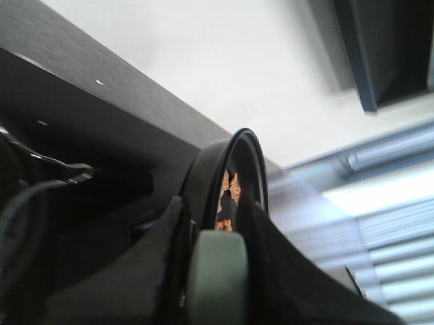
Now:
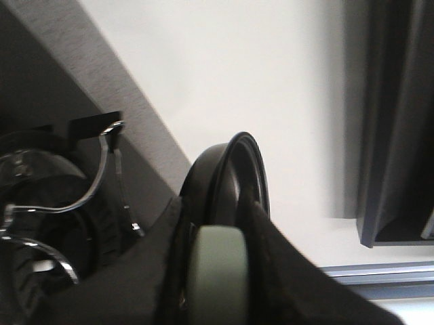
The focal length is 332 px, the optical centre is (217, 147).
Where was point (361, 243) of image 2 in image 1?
[364, 109]
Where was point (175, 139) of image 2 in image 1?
[119, 54]
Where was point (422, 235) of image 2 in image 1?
[428, 84]
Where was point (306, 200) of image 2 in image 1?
[294, 83]
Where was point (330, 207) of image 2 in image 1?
[323, 83]
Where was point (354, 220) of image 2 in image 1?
[353, 89]
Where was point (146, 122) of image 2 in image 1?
[65, 41]
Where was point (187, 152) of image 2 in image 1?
[141, 66]
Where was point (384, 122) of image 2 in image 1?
out of view
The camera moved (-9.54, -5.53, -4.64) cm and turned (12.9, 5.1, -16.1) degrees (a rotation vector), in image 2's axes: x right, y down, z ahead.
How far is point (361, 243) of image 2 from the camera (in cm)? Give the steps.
In image 1: (364, 109)
Lens distortion: small
Corrected for the turn = (364, 109) rotated by (-12.9, -5.1, 16.1) degrees = (326, 221)
Parallax in x = 326 - 361 = -35 px
Pixels from centre = 326 - 217 = 109 px
Depth = (focal length × move right - pixels from centre × move ahead) / parallax = (332 × (-9.54) - 109 × (-4.64)) / (-35) = (-3167.28 - (-505.76)) / (-35) = -2661.52 / (-35) = 76.0 cm
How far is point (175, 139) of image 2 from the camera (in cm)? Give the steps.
In image 1: (119, 54)
Lens distortion: small
Corrected for the turn = (119, 54) rotated by (-12.9, -5.1, 16.1) degrees = (111, 102)
Parallax in x = 111 - 175 = -64 px
Pixels from centre = 111 - 217 = -106 px
Depth = (focal length × move right - pixels from centre × move ahead) / parallax = (332 × (-9.54) - (-106) × (-4.64)) / (-64) = (-3167.28 - 491.84) / (-64) = -3659.12 / (-64) = 57.2 cm
